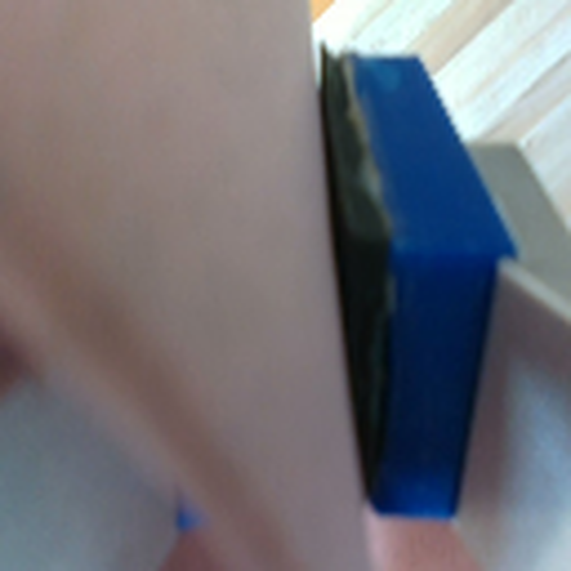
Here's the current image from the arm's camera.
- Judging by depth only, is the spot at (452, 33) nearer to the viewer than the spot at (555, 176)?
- Yep
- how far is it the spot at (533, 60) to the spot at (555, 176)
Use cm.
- 10.9 cm
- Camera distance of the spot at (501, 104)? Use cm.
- 57.5 cm
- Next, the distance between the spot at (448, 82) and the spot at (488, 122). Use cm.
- 6.1 cm
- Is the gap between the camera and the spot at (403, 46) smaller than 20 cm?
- Nope
